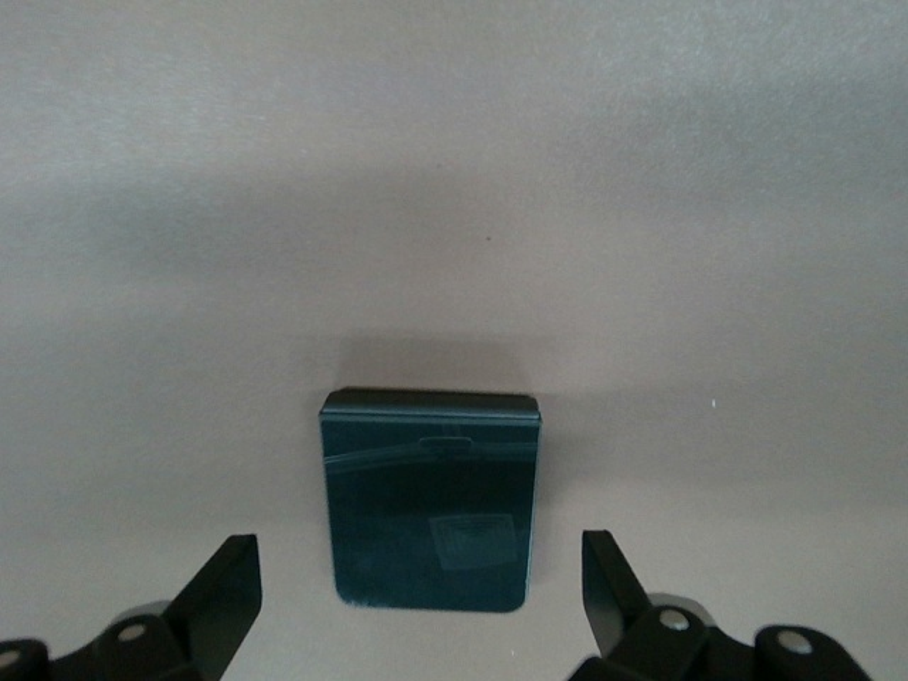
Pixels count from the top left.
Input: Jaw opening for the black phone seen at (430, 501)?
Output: about 6.8 centimeters
